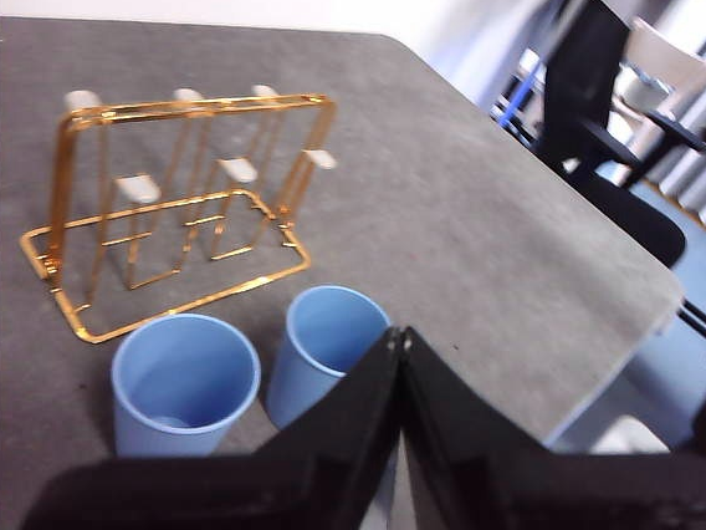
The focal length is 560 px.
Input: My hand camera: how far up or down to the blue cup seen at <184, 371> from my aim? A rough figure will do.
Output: down 16 cm
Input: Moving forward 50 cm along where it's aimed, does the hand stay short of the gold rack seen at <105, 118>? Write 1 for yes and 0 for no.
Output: 0
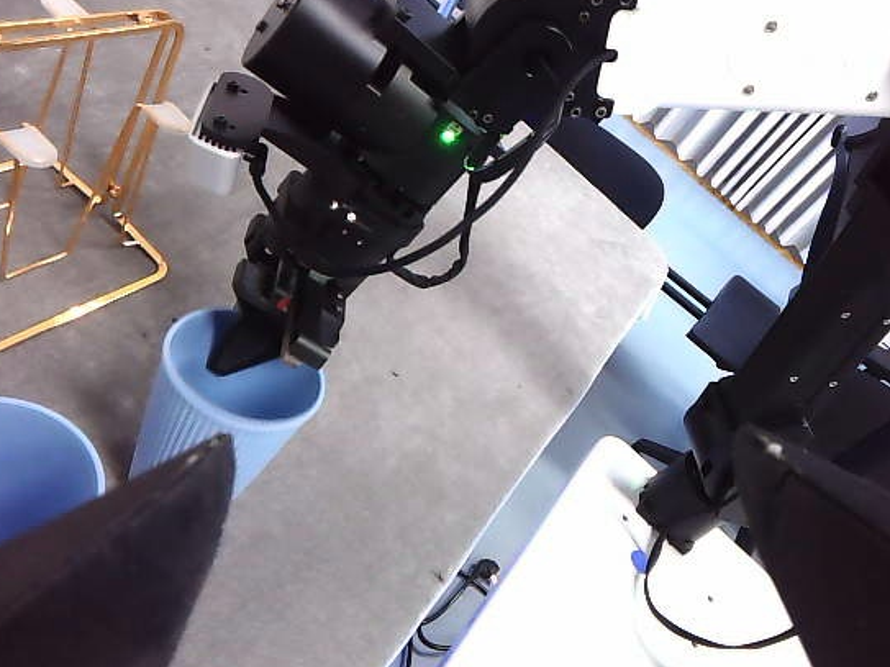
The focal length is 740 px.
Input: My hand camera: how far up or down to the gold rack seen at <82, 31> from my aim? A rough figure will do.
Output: up 7 cm
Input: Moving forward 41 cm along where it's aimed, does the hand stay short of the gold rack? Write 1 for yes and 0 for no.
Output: 0
